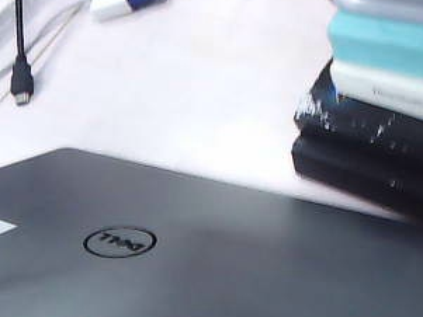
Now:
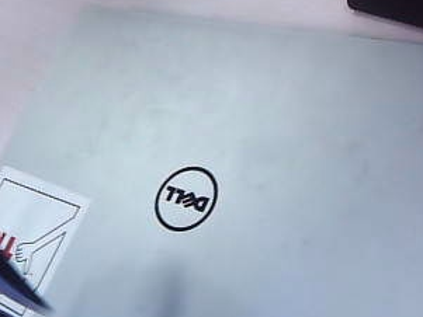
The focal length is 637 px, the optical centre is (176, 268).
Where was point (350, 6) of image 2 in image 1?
[297, 171]
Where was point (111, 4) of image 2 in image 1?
[86, 147]
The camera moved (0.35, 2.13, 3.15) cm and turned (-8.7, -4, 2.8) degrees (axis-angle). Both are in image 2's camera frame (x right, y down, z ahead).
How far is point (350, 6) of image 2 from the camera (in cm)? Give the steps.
In image 1: (297, 171)
Lens distortion: small
Corrected for the turn = (297, 171) rotated by (8.7, 4, -2.8) degrees = (342, 59)
Disparity in y = 59 − 6 = 53 px
Pixels from centre = 59 − 268 = -209 px
Depth = (focal length × move down − pixels from centre × move ahead) / disparity = (637 × 2.13 − (-209) × 3.15) / 53 = (1356.81 − (-658.35)) / 53 = 2015.16 / 53 = 38.0 cm
